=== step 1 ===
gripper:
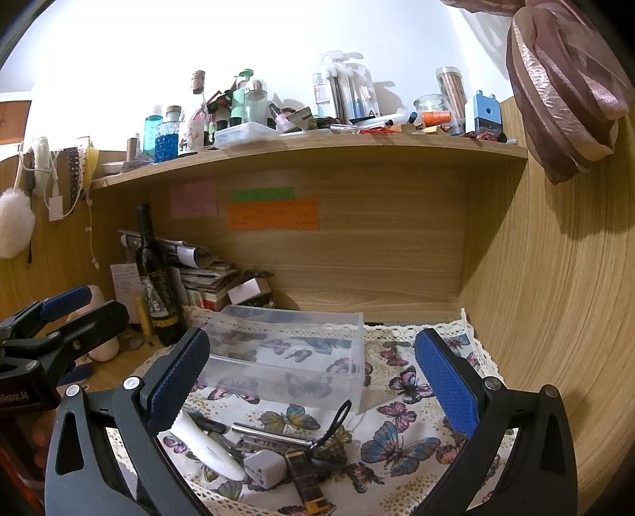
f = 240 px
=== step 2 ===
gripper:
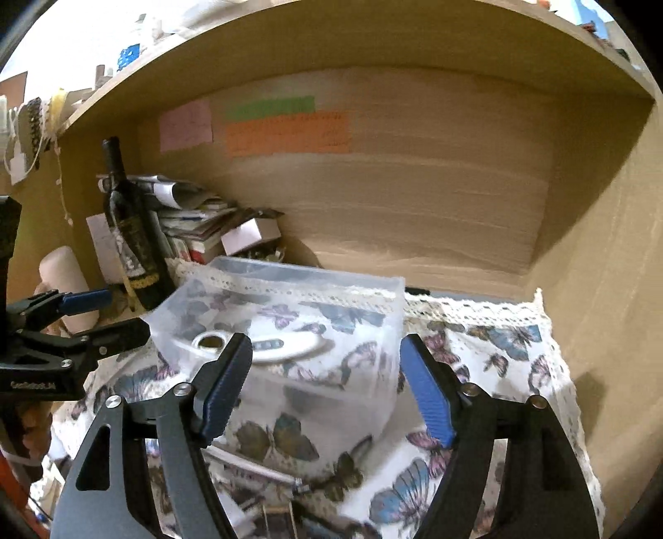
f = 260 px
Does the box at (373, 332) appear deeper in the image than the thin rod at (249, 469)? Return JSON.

{"estimate": true}

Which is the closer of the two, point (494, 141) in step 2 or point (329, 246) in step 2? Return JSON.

{"estimate": "point (494, 141) in step 2"}

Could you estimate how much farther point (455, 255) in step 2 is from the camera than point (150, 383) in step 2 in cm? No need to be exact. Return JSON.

{"estimate_cm": 13}

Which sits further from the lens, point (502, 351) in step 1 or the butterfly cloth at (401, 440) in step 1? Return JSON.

{"estimate": "point (502, 351) in step 1"}

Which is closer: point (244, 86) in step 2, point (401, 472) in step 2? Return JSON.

{"estimate": "point (401, 472) in step 2"}

